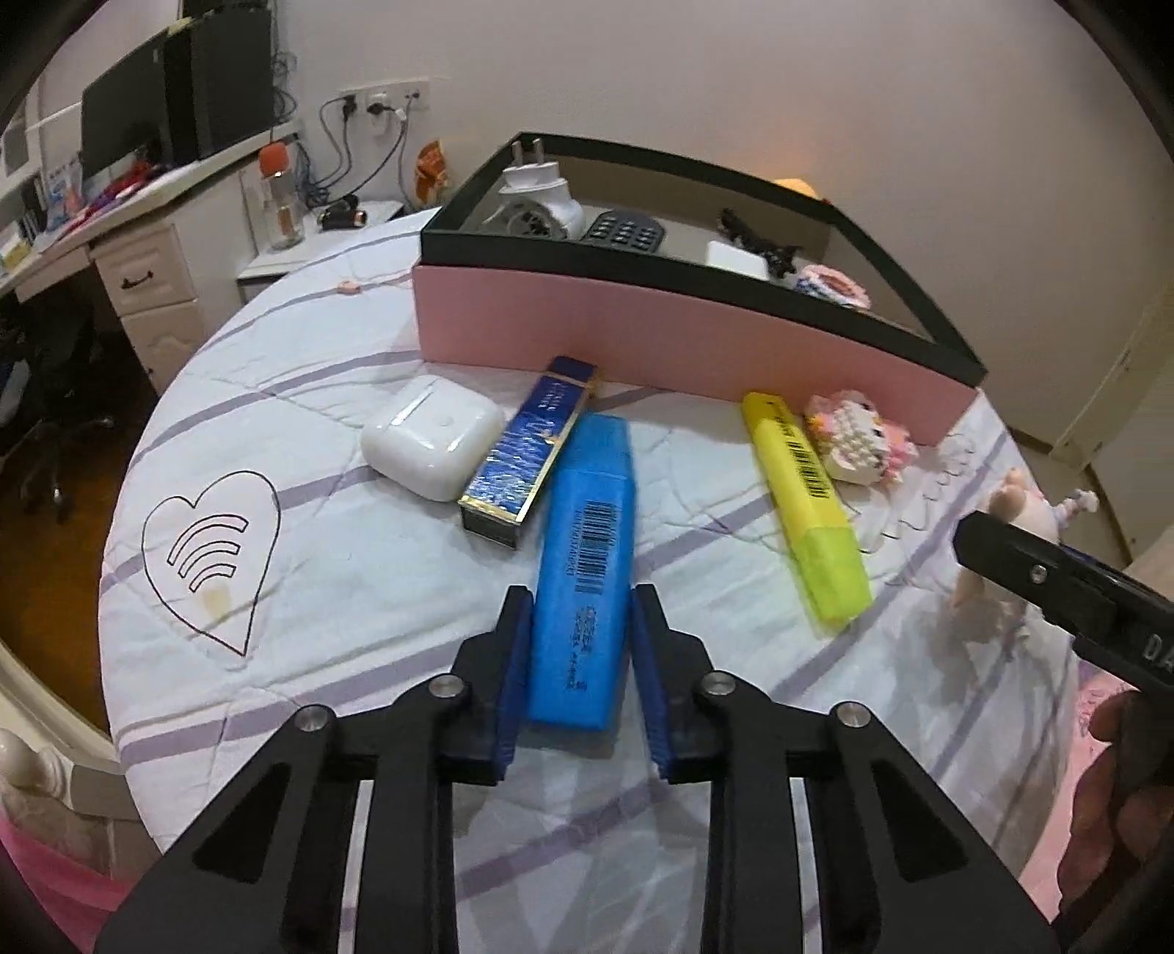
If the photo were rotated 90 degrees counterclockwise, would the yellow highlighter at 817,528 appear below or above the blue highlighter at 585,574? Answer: above
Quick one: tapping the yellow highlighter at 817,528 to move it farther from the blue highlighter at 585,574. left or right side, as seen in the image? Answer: left
